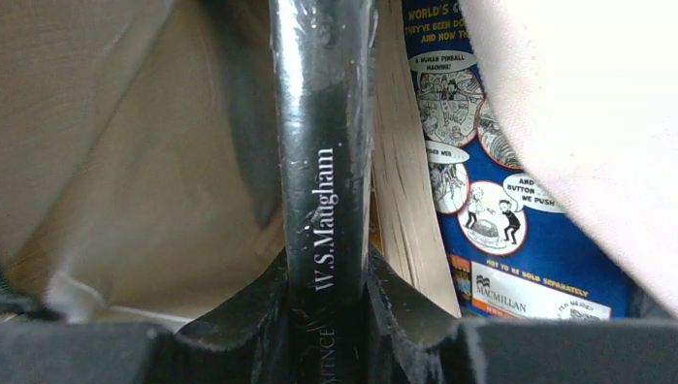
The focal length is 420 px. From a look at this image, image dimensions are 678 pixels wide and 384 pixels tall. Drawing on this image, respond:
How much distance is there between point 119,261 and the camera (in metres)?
0.169

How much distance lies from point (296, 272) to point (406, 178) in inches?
6.18

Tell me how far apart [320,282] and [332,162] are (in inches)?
1.09

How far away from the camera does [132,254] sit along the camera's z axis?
174 mm

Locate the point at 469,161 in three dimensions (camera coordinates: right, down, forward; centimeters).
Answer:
(6.5, -1.5, 21.1)

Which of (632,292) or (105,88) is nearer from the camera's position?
(105,88)

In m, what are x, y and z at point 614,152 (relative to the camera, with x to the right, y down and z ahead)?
(0.094, -0.013, 0.144)

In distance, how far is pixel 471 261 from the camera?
0.222 m

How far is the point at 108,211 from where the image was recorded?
0.161 metres

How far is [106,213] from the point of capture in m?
0.160

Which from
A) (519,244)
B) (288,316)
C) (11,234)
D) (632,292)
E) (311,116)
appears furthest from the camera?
(519,244)

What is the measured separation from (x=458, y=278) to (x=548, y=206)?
72mm

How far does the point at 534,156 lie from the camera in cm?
16.0

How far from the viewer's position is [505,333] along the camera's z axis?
0.034m

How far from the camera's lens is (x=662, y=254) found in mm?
146

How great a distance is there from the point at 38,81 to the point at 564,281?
211mm

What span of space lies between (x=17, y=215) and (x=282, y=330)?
9.7 centimetres

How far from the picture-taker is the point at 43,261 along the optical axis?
0.467 feet

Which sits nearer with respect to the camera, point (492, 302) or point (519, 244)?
point (519, 244)

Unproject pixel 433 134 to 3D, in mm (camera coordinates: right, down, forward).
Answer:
(51, -31, 230)

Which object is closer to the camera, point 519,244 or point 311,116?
point 311,116

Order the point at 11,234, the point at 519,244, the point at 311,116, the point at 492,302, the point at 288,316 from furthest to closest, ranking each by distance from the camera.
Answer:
1. the point at 492,302
2. the point at 519,244
3. the point at 11,234
4. the point at 288,316
5. the point at 311,116
